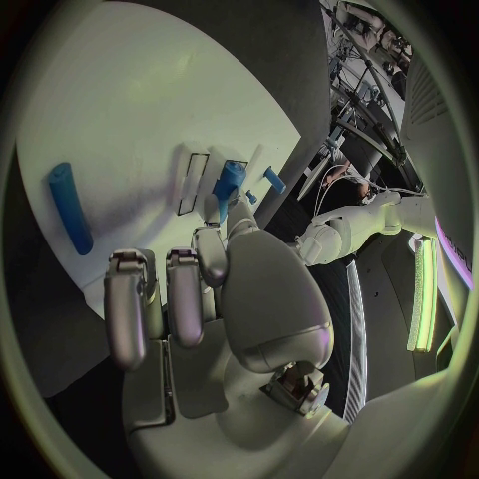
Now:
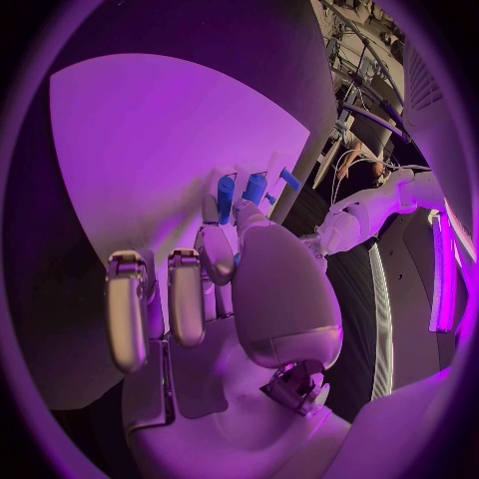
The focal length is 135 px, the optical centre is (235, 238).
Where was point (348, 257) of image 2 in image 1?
[326, 271]
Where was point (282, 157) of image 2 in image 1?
[269, 153]
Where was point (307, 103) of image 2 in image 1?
[302, 104]
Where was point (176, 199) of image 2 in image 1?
[134, 173]
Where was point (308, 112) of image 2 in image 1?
[302, 114]
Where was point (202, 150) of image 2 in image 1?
[170, 118]
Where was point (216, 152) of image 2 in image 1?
[188, 124]
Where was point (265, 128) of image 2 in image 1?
[252, 114]
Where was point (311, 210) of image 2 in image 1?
[294, 220]
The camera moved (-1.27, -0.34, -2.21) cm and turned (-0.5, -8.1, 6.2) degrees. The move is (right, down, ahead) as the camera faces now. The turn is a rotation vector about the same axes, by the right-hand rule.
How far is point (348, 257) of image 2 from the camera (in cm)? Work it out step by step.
In image 1: (326, 271)
Lens distortion: too large to triangulate
Depth by eye ≈ 157.5 cm
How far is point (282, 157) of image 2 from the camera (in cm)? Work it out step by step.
In image 1: (269, 153)
Lens distortion: too large to triangulate
Depth by eye ≈ 21.2 cm
